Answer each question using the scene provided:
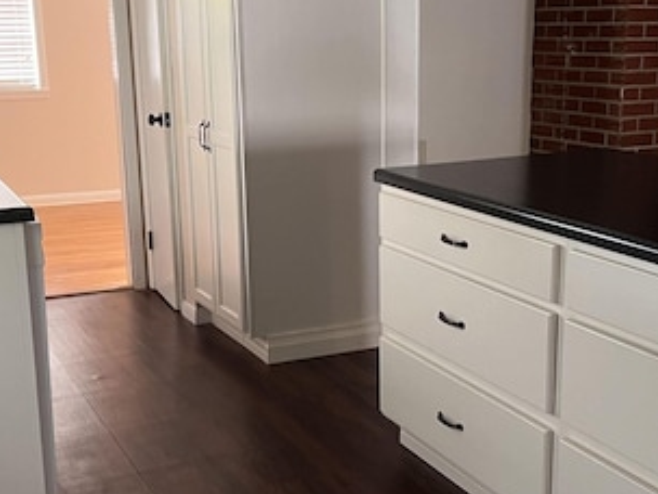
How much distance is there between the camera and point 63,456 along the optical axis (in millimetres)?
3109

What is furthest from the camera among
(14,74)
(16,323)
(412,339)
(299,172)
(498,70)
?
(14,74)

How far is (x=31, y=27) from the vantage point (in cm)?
701

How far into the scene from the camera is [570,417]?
7.32 ft

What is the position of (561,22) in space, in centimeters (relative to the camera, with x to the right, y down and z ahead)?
(112, -108, 481)

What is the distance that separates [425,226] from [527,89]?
2519 mm

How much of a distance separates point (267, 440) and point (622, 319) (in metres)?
1.47

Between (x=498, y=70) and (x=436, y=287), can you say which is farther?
(x=498, y=70)

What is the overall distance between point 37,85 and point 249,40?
3.82m

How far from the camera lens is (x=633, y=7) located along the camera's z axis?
4474mm

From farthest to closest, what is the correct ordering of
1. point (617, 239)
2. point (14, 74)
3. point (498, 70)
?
point (14, 74)
point (498, 70)
point (617, 239)

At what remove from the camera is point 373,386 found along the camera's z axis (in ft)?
11.9

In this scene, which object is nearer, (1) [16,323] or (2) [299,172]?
(1) [16,323]

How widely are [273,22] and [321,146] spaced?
501 mm

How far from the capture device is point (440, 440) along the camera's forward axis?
2799mm

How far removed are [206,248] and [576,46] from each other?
6.56 ft

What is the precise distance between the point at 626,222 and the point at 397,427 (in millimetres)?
1380

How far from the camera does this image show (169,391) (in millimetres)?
3658

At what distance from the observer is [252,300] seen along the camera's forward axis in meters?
3.86

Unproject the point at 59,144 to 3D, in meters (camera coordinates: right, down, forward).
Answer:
(-1.91, -0.73, 7.17)

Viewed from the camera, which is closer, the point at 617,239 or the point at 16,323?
the point at 617,239

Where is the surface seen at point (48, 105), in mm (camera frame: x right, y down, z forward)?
(-1960, -991, 7088)

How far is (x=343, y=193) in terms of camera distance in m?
3.94
